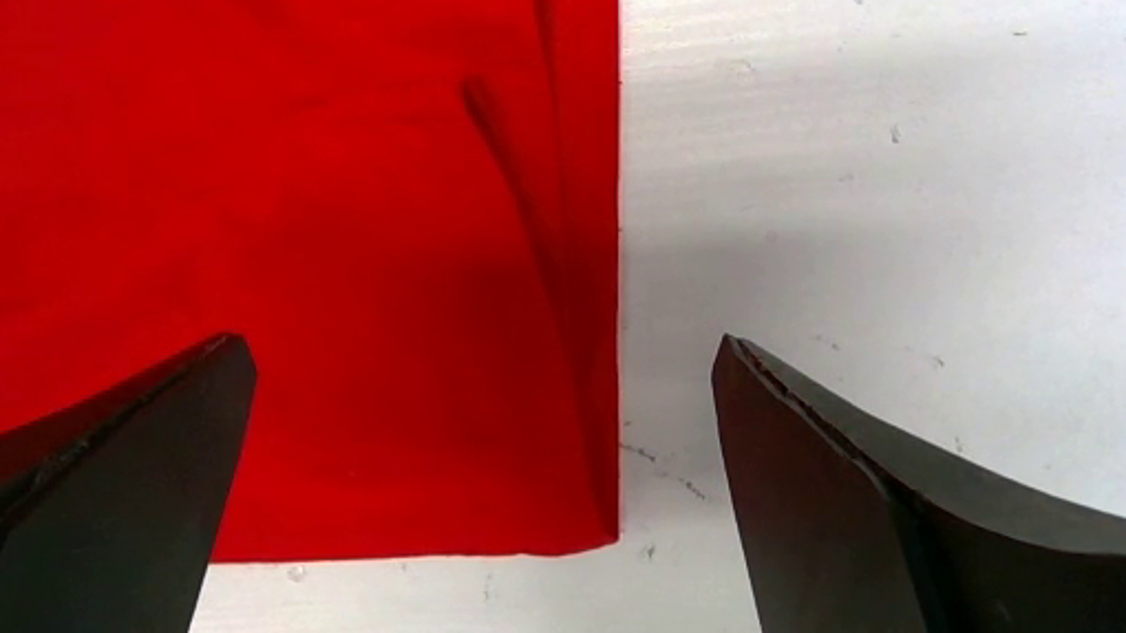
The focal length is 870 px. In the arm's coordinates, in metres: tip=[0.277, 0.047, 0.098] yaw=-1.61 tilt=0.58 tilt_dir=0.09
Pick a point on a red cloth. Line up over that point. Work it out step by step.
Red cloth: at (215, 23)
Going straight down, the gripper lands at: (523, 221)
Gap right in the image ~ -0.080 m
Gap up in the image ~ 0.052 m
Image right, in the arm's axes = (cos(yaw), sin(yaw)) = (cos(-1.61), sin(-1.61)) = (-0.039, -0.999)
Image up, in the arm's axes = (-sin(yaw), cos(yaw)) = (0.999, -0.039)
Move = gap right * image right + gap up * image up = -0.080 * (-0.039, -0.999) + 0.052 * (0.999, -0.039) = (0.055, 0.078) m
New position = tip + move = (0.277, 0.047) + (0.055, 0.078) = (0.332, 0.125) m
Length of the move = sqrt(0.055**2 + 0.078**2) = 0.095 m
Lined up before moving (within 0.02 m)? 0.095 >= 0.02, so no
